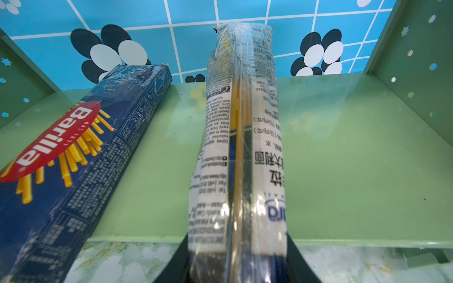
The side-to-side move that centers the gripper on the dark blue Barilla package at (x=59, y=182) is 11 centimetres to the left.
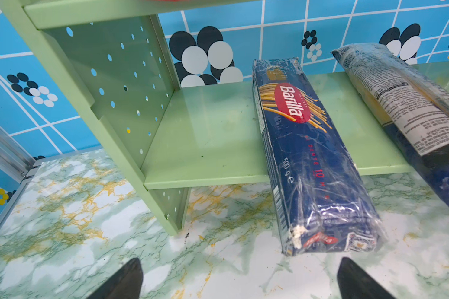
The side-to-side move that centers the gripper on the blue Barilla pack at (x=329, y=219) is 6 centimetres to the right.
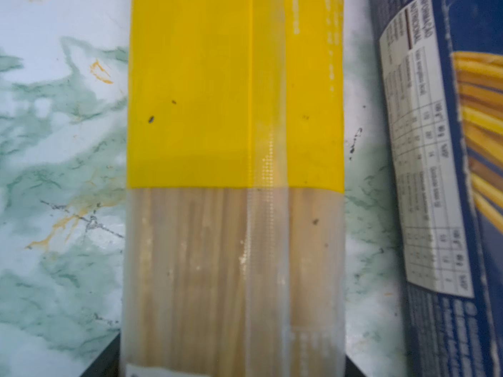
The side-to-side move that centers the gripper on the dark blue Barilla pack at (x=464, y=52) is 8 centimetres to the right.
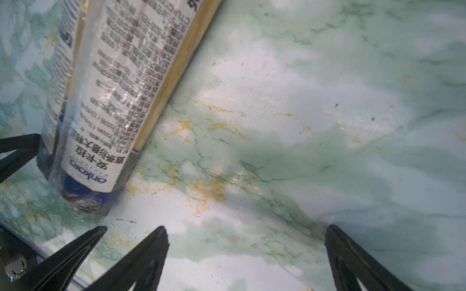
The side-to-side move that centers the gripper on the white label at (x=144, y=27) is 5 centimetres to the left.
